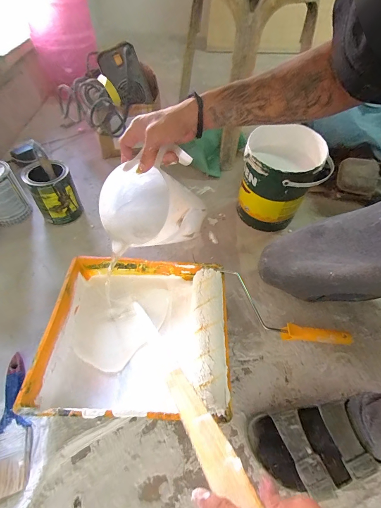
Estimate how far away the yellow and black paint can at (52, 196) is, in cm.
65.0
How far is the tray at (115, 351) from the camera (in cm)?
46.9
